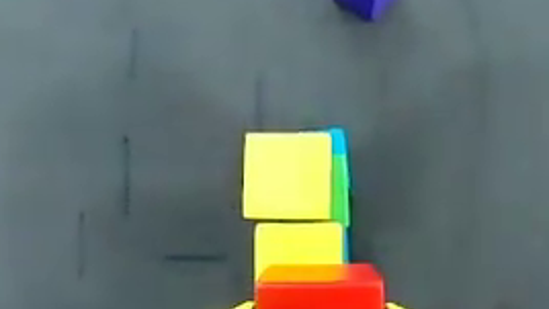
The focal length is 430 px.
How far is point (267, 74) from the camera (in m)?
0.252
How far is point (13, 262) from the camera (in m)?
0.232
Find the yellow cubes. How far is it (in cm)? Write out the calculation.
Location: (289, 177)
Edges: (244, 175), (330, 175)
Apparent span = 330 − 244 = 86 px
Real span ≈ 3.0 cm
Depth = focal length × real span ÷ apparent span = 430 × 3.0 ÷ 86 = 15.0 cm
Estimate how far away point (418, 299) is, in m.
0.225
